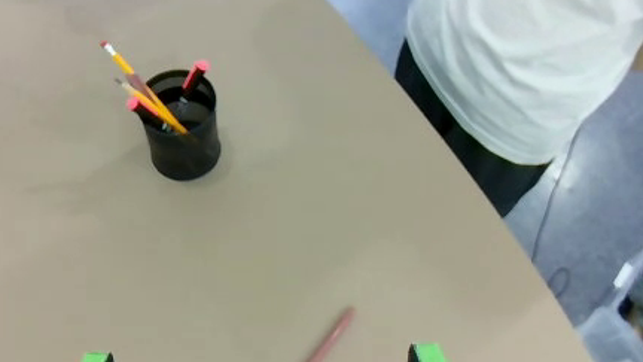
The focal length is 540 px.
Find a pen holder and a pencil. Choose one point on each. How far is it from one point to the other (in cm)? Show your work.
Pen holder: pixel (182, 157), depth ≈ 56.8 cm
Pencil: pixel (347, 315), depth ≈ 54.2 cm
Offset in the image plane ≈ 23.7 cm
Depth offset = 56.8 − 54.2 = 2.6 cm
Straight-line distance = √(offset in the image plane² + depth offset²) = √(23.7² + 2.6²) = 23.8 cm
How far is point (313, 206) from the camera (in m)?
0.60
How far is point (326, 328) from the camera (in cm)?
54.0
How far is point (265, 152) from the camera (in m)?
0.63
